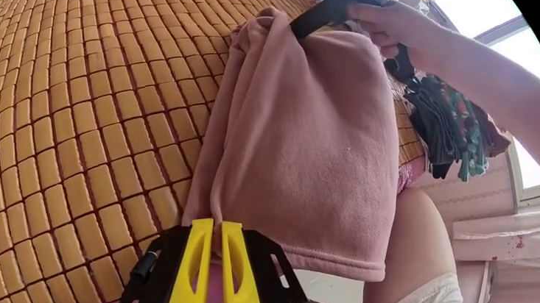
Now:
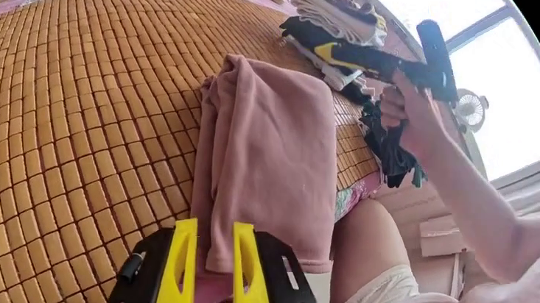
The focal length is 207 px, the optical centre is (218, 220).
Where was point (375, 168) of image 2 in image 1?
[421, 152]
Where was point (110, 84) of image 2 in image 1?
[106, 32]
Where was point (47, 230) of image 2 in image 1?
[10, 201]
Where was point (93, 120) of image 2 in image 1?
[78, 68]
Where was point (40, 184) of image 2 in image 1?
[10, 146]
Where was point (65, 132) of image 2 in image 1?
[46, 84]
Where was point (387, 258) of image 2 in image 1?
[436, 263]
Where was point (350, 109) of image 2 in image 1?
[393, 84]
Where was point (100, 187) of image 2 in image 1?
[74, 146]
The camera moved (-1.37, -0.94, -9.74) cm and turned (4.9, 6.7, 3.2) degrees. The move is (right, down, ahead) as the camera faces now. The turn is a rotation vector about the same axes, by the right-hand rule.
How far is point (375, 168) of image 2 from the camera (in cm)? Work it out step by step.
Match in image 1: (421, 152)
Lens distortion: too large to triangulate
Depth by eye ≈ 61.7 cm
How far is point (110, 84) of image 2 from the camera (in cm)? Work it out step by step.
Match in image 1: (106, 32)
Lens distortion: too large to triangulate
Depth by eye ≈ 31.5 cm
